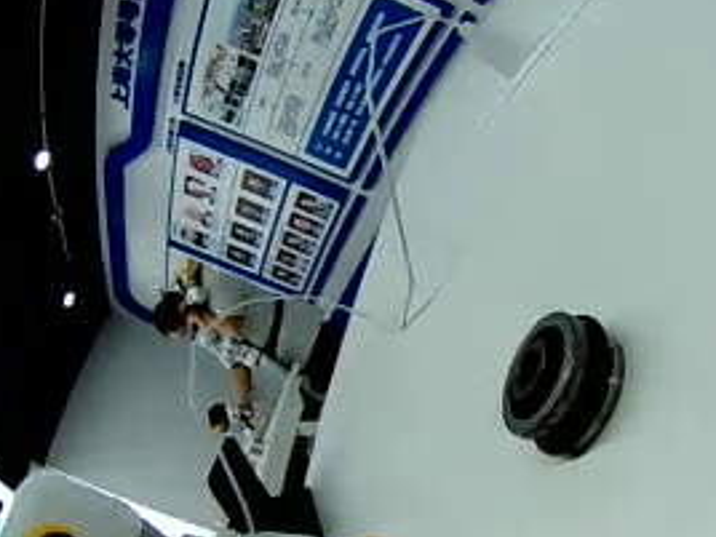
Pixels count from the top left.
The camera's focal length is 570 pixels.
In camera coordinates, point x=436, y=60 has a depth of 8 ft.
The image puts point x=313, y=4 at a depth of 7 ft.
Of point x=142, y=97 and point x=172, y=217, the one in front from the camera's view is point x=142, y=97.
